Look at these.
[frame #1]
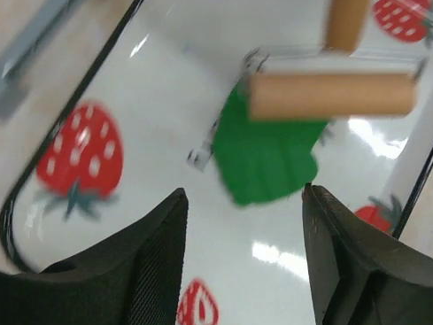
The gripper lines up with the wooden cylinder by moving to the right.
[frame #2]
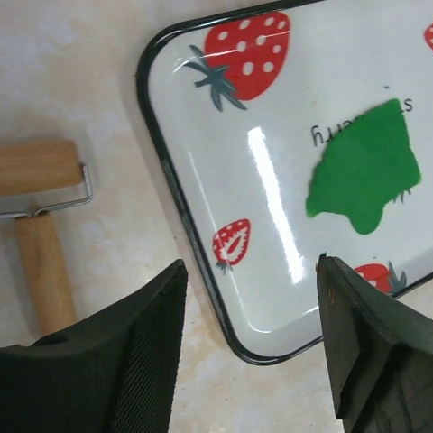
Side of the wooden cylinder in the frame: left.
